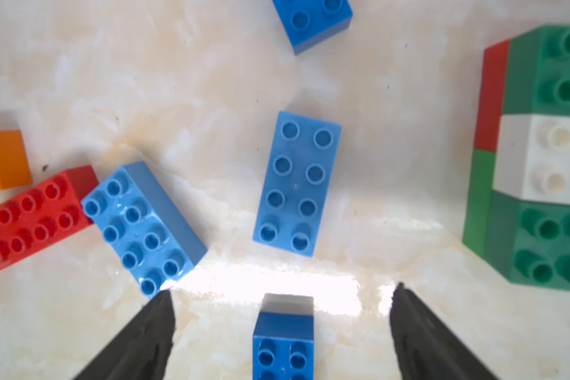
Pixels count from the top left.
From the fingertips, the distance to the dark blue brick @ (283, 358) comes to 68 mm.
